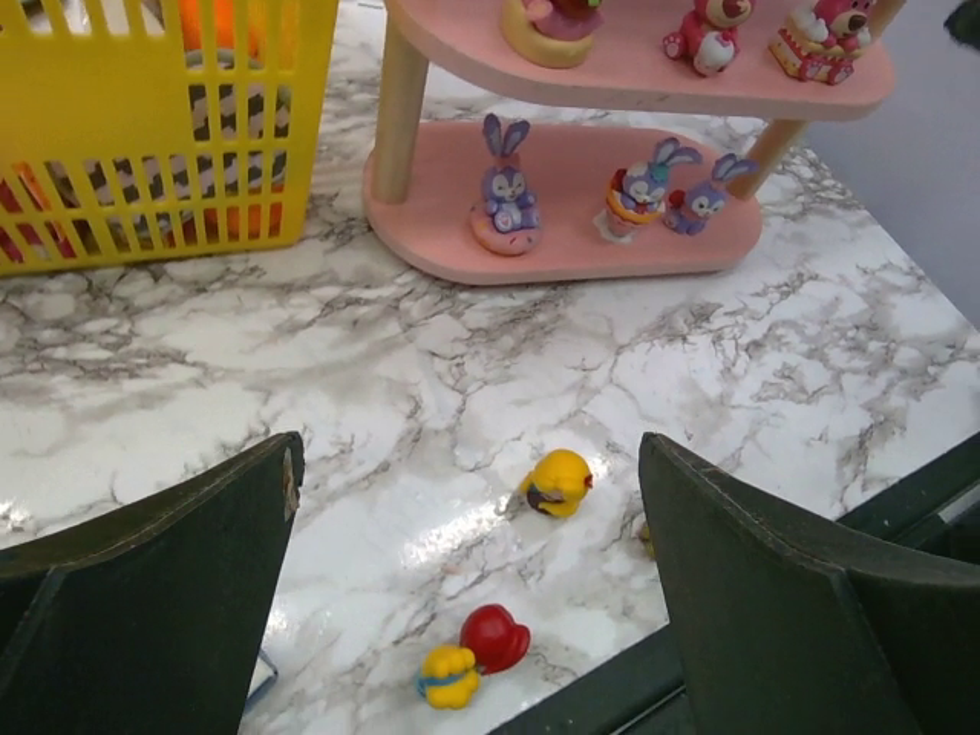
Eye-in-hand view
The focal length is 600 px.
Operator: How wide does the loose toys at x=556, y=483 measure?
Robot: 3.7 cm
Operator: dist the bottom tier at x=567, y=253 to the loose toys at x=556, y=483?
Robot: 21.6 cm
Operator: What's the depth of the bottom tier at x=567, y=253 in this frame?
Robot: 50.6 cm
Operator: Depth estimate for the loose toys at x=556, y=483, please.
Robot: 37.4 cm
